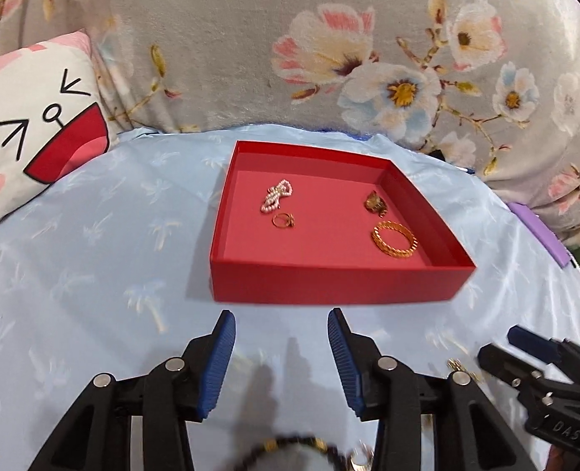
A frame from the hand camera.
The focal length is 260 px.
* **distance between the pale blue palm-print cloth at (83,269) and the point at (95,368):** 10.7 centimetres
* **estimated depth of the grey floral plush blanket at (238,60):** 38.1 centimetres
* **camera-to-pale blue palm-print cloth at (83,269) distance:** 18.7 centimetres
